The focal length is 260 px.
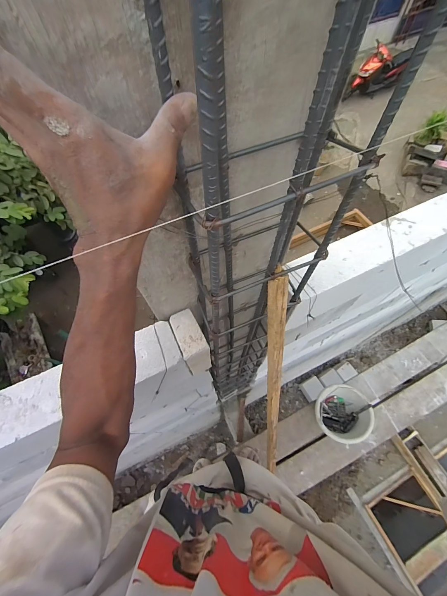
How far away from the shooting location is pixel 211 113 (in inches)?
5.97

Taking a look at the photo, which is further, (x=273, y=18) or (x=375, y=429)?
(x=375, y=429)

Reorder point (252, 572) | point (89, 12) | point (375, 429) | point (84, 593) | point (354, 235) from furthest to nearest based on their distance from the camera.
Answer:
point (375, 429) → point (354, 235) → point (252, 572) → point (84, 593) → point (89, 12)

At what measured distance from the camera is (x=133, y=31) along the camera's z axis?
0.589 feet

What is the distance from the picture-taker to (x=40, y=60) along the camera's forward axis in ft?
0.571

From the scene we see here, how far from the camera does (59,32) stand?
0.549ft

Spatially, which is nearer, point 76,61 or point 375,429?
point 76,61

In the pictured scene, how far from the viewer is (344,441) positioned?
4.005 feet

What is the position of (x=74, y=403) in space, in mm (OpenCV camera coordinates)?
(-161, 113, 279)

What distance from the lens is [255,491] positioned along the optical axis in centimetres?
45.5

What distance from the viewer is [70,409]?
0.282 metres

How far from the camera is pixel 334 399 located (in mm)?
1379

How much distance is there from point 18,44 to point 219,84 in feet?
0.448

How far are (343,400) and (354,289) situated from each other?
2.847ft

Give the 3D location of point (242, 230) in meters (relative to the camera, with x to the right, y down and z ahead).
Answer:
(0.031, -0.111, 0.424)

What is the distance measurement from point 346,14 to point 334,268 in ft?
1.640

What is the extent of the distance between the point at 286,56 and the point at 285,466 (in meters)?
1.540

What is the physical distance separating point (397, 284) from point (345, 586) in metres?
1.045

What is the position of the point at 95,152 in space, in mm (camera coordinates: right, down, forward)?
(-86, -97, 174)

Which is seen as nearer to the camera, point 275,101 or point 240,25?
point 240,25

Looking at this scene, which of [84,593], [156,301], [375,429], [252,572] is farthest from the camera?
[375,429]

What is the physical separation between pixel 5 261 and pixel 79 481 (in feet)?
8.129

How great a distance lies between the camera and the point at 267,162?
0.322m
